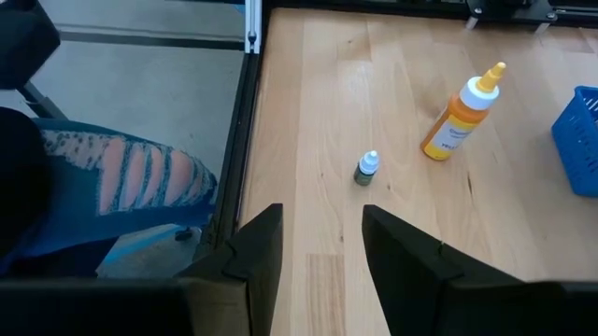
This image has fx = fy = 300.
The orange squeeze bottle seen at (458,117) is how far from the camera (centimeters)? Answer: 27.7 cm
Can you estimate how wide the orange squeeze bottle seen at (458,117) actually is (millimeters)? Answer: 34 mm
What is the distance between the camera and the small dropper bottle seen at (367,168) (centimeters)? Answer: 28.9 cm
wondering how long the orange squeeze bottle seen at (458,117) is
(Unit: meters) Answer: 0.115 m
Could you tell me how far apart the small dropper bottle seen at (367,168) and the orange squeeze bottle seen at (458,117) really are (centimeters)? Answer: 9.4 cm
